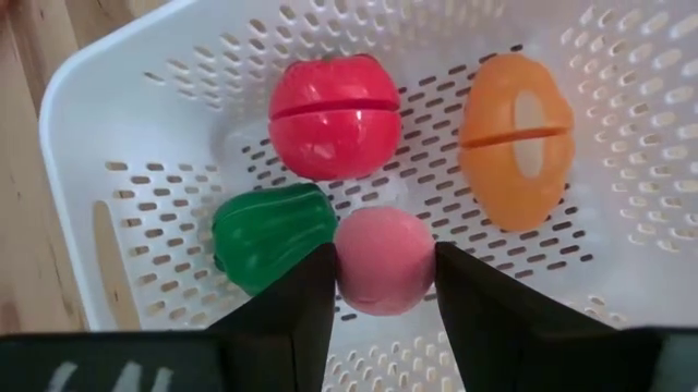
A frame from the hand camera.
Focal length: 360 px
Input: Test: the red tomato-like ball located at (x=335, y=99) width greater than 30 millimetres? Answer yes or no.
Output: yes
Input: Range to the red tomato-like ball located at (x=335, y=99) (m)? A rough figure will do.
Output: The distance from the camera to the red tomato-like ball located at (x=335, y=99) is 0.12 metres.
